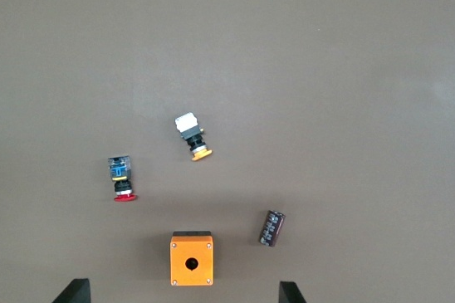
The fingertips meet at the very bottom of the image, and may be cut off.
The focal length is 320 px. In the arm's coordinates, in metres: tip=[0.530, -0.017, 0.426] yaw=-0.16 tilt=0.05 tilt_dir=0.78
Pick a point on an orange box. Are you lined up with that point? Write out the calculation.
Orange box: at (191, 259)
Where the gripper would land: (194, 187)
Gap right in the picture ~ -0.006 m
Gap up in the picture ~ -0.120 m
Picture right, in the arm's axes = (cos(yaw), sin(yaw)) = (cos(-0.16), sin(-0.16)) = (0.987, -0.159)
Picture up, in the arm's axes = (-sin(yaw), cos(yaw)) = (0.159, 0.987)
Move = gap right * picture right + gap up * picture up = -0.006 * (0.987, -0.159) + (-0.120) * (0.159, 0.987) = (-0.025, -0.117) m
Target = tip + move = (0.530, -0.017) + (-0.025, -0.117) = (0.505, -0.134) m
Length of the move = sqrt((-0.025)**2 + (-0.117)**2) = 0.120 m
Lined up (within 0.02 m)? 0.120 >= 0.02, so no
